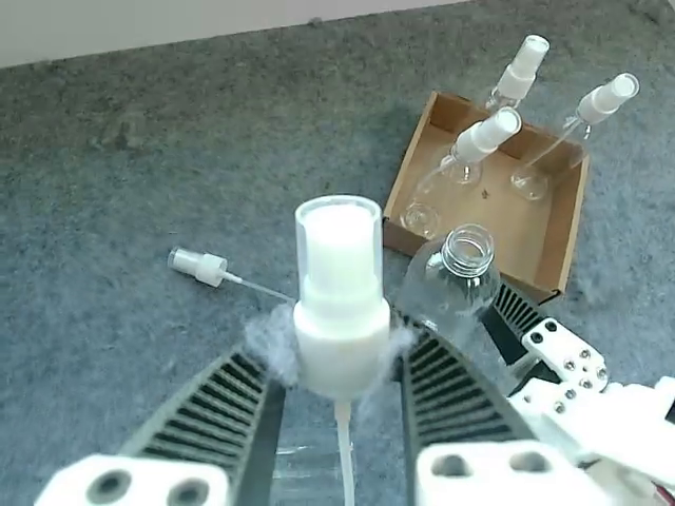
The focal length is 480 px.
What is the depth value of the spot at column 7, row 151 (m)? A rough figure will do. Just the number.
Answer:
0.41
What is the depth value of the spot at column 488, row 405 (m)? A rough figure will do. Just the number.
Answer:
0.09
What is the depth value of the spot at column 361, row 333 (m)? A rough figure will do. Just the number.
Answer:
0.11
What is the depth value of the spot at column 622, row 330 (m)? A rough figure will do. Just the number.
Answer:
0.40
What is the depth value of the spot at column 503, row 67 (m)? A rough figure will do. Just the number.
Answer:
0.52
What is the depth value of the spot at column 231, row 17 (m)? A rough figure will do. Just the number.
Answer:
0.48
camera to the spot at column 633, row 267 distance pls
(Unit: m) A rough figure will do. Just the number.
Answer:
0.42
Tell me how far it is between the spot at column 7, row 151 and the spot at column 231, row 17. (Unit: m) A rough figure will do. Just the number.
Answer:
0.24
